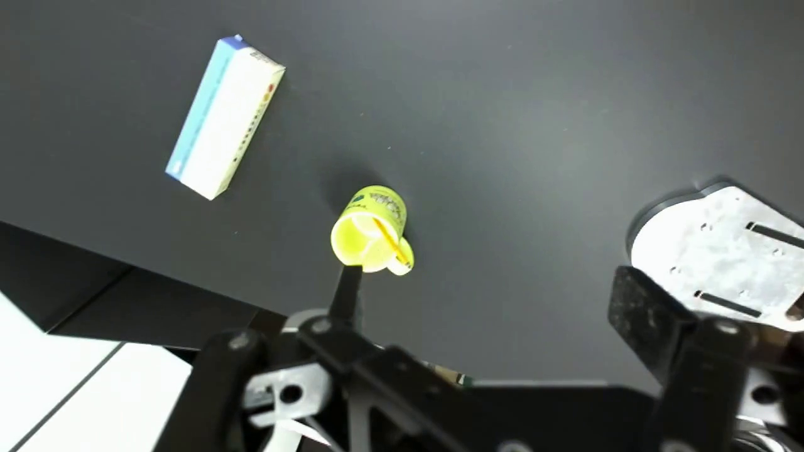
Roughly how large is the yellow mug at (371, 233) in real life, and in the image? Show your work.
True span ≈ 11.9 cm
Endpoints: (371, 186), (371, 272)
Span in pixels = 272 − 186 = 86 px
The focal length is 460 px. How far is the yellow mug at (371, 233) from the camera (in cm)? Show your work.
Distance = focal length × true span ÷ span in pixels = 460 × 11.9 ÷ 86 = 63.7 cm
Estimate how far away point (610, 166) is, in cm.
59.8
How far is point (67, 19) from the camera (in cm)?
59.8
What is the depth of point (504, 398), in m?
0.092
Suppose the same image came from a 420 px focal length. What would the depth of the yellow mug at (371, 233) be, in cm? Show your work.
Distance = focal length × true span ÷ span in pixels = 420 × 11.9 ÷ 86 = 58.1 cm
